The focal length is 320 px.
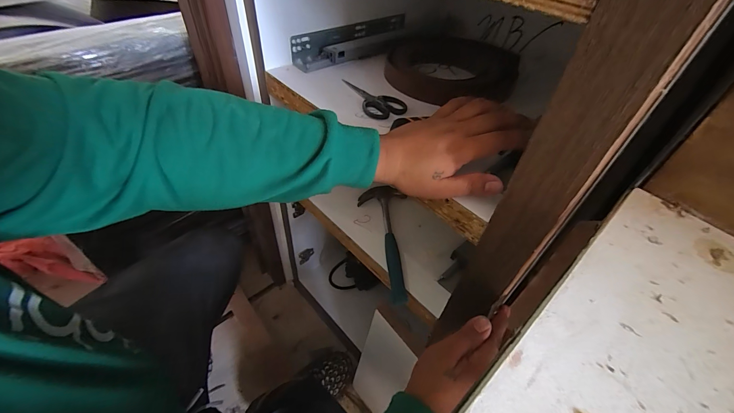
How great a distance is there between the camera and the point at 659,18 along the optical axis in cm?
16.7

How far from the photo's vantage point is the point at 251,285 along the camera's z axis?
1004 millimetres

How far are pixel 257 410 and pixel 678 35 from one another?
829mm

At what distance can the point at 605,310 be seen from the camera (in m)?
0.19

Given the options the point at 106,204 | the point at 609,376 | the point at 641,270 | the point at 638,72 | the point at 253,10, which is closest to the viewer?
the point at 609,376

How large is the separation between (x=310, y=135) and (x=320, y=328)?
29.08 inches

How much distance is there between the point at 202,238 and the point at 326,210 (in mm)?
245

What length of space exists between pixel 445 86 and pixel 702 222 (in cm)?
32.8

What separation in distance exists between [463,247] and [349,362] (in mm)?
488

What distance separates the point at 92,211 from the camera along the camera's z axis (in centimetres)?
28.9

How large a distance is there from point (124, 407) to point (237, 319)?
0.70 meters

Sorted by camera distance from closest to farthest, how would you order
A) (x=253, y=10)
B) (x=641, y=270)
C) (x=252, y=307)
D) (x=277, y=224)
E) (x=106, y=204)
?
(x=641, y=270)
(x=106, y=204)
(x=253, y=10)
(x=277, y=224)
(x=252, y=307)

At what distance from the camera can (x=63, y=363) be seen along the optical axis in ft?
0.78

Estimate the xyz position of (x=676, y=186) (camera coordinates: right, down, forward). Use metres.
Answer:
(0.255, -0.016, 0.261)

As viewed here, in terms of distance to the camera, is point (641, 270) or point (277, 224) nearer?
point (641, 270)

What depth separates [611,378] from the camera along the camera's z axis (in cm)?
16.1

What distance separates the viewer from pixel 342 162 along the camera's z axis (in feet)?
1.04

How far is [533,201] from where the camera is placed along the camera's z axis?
270 millimetres

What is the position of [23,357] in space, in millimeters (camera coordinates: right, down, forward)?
(-229, 101, 211)

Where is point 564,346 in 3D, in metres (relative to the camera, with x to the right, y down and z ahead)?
(0.106, 0.075, 0.170)

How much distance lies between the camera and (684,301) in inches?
7.82

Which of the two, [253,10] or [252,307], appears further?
[252,307]

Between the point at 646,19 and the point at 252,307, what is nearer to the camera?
the point at 646,19
